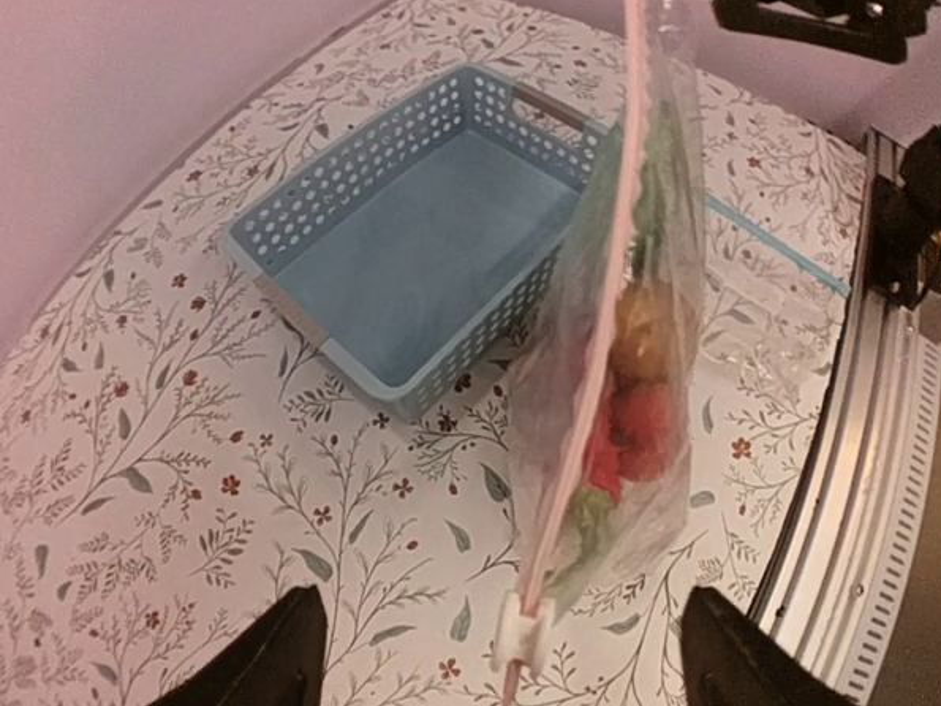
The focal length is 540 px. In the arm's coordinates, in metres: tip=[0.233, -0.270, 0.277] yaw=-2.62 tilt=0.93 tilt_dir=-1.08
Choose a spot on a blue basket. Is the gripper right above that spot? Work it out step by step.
Blue basket: pixel (405, 244)
Going straight down, the gripper lands at: (485, 608)
Offset right in the picture ≈ -0.074 m
Offset up in the picture ≈ 0.299 m
Picture right, in the arm's axes = (cos(yaw), sin(yaw)) = (cos(-2.62), sin(-2.62)) = (-0.867, -0.498)
Picture up, in the arm's axes = (-sin(yaw), cos(yaw)) = (0.498, -0.867)
Move = offset right * picture right + offset up * picture up = -0.074 * (-0.867, -0.498) + 0.299 * (0.498, -0.867) = (0.213, -0.222) m
Target = tip + move = (0.233, -0.270) + (0.213, -0.222) = (0.446, -0.492) m
Distance to move = sqrt(0.213^2 + (-0.222)^2) = 0.308 m
Lined up (within 0.02 m)? 0.308 >= 0.02, so no
